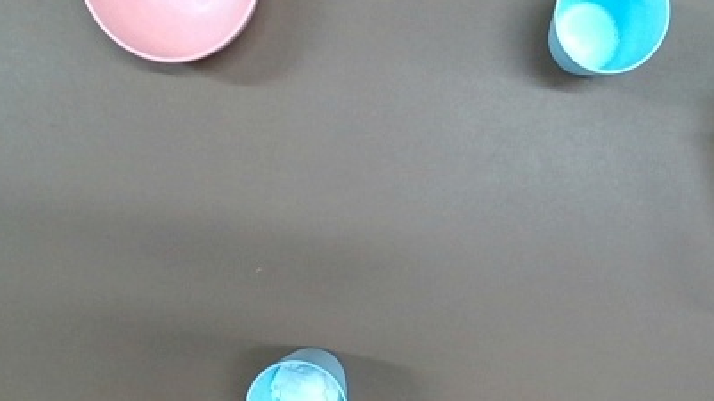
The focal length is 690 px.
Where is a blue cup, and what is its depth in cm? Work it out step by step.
Pixel: (613, 4)
Endpoints: (554, 15), (670, 15)
Size in the image = 670 − 554 = 116 px
Actual size ≈ 8.3 cm
Distance = focal length × actual size ÷ size in the image = 690 × 8.3 ÷ 116 = 49.4 cm
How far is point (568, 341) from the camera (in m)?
0.573
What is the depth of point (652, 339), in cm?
56.9
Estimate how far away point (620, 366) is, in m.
0.574
